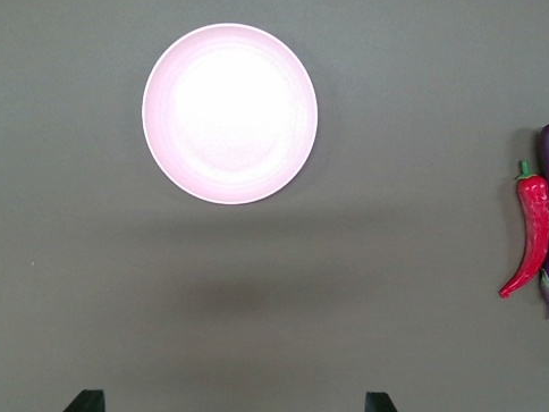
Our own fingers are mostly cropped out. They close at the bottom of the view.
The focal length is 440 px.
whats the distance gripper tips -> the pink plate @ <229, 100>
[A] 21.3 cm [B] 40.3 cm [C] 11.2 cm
B

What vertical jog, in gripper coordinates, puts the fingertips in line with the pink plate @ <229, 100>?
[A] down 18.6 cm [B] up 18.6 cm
B

